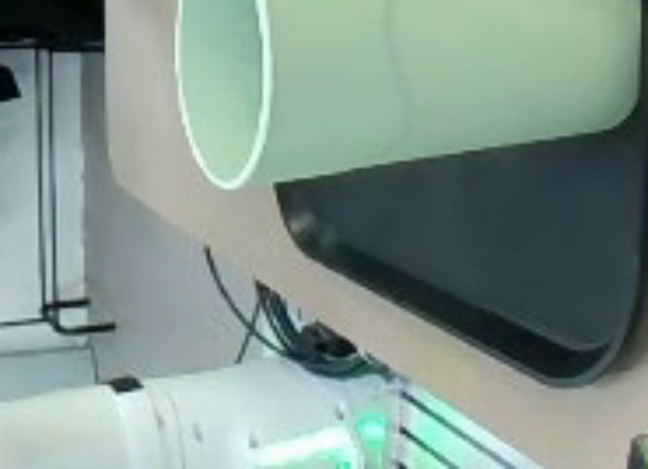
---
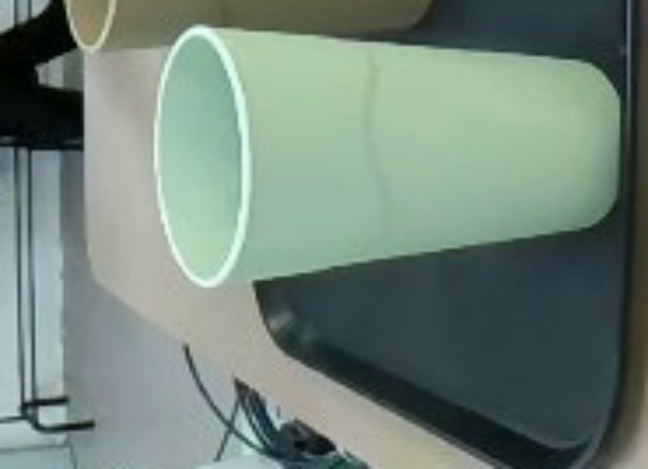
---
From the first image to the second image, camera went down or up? up
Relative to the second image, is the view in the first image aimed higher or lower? lower
